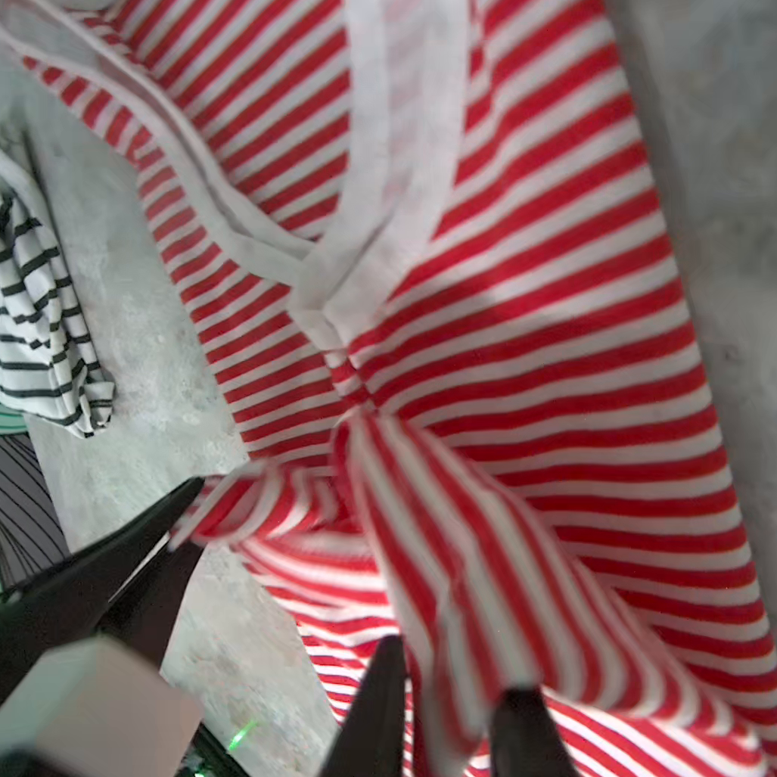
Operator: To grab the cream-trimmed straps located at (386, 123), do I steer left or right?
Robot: left
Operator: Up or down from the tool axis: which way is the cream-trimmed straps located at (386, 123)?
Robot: up
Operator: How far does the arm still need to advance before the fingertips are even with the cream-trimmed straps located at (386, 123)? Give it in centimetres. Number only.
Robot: 7.8
